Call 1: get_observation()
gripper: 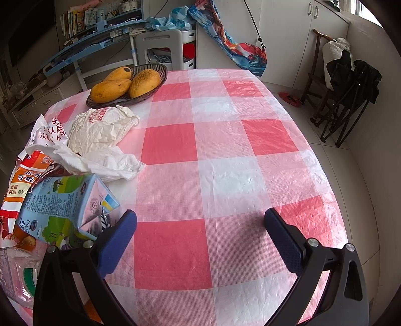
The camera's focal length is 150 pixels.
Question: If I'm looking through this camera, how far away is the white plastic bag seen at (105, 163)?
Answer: 121 mm

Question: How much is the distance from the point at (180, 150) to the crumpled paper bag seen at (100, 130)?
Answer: 89 mm

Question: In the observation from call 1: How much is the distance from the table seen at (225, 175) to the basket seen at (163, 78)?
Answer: 179 mm

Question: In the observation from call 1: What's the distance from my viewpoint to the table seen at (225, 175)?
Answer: 132 mm

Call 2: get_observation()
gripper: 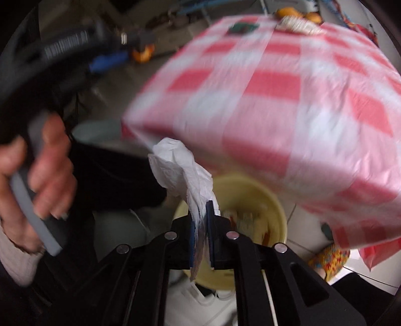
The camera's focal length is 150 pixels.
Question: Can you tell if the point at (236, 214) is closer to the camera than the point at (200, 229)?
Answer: No

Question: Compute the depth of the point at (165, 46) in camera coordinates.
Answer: 1347 mm

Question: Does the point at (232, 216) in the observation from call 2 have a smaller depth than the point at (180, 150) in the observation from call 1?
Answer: No

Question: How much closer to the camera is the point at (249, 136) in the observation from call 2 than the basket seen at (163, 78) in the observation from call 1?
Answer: 92 mm

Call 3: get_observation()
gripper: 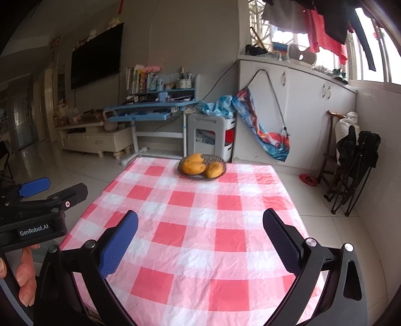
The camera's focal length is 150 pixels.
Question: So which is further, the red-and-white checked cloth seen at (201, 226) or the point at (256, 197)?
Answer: The point at (256, 197)

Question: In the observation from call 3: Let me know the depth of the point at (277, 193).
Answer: 370 mm

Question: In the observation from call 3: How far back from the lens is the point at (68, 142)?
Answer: 1644 mm

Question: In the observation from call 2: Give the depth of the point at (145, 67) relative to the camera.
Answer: 1617 mm

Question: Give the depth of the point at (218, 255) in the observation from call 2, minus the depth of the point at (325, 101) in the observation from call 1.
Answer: -657 mm

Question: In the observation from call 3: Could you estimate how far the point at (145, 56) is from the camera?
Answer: 1268 mm

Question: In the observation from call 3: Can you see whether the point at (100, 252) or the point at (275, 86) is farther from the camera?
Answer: The point at (275, 86)

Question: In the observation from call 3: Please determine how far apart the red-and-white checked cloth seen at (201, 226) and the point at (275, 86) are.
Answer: 1179 mm

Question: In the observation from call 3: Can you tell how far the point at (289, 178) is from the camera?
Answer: 1242 mm

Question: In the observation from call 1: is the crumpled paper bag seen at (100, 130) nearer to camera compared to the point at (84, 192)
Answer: No

